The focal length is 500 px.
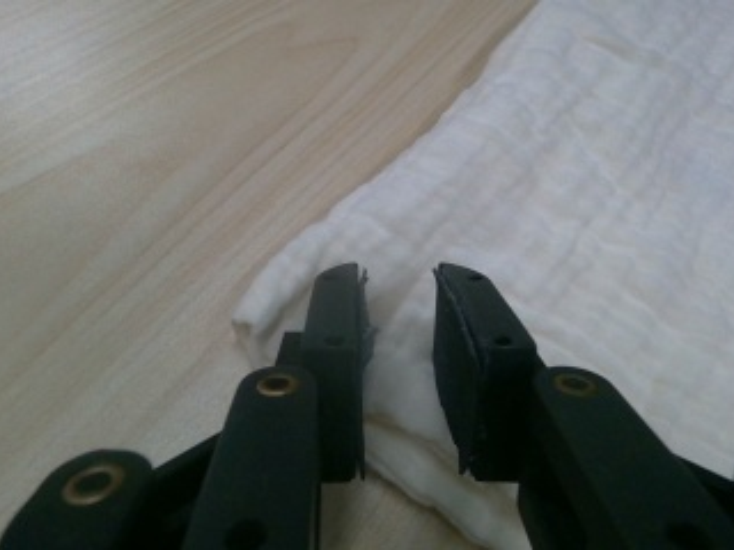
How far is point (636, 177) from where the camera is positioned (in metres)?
0.138

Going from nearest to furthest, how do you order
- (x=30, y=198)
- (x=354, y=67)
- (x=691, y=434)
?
(x=691, y=434)
(x=30, y=198)
(x=354, y=67)

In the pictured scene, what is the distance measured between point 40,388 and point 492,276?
96 mm

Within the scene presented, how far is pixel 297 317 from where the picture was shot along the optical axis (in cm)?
9.6

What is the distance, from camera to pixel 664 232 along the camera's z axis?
0.407ft

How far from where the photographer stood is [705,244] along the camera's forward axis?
5.44 inches

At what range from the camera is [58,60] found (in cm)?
14.5

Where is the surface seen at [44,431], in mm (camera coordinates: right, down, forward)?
(-64, 31, 95)

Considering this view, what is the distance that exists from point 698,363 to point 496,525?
0.055 meters

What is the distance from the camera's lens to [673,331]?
4.10 inches

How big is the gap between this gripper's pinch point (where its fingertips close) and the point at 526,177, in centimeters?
5.0

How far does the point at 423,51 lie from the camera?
16.7 centimetres

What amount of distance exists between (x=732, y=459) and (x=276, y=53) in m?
0.157

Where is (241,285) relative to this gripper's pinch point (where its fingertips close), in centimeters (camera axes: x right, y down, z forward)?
(-3.6, -0.4, 0.4)

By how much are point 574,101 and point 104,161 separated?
14.0 cm

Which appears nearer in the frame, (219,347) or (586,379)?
(586,379)

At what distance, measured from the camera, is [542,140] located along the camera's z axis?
140mm

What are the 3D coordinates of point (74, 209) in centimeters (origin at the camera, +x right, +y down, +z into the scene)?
(-7.3, -1.6, 12.0)

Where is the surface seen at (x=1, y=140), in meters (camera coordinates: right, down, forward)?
(-0.098, -0.036, 0.128)

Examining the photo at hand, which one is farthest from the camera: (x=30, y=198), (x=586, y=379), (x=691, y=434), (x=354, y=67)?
(x=354, y=67)

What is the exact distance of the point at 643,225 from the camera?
0.124 metres

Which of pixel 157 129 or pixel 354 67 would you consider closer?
pixel 157 129

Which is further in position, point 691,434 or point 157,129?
point 157,129

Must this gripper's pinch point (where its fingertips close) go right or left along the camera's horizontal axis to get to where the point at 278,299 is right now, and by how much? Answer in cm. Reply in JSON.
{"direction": "left", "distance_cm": 2.3}

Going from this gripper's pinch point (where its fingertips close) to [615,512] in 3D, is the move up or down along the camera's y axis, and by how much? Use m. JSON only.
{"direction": "down", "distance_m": 0.017}

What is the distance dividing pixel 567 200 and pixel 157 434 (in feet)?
0.359

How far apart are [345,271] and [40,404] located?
6.8cm
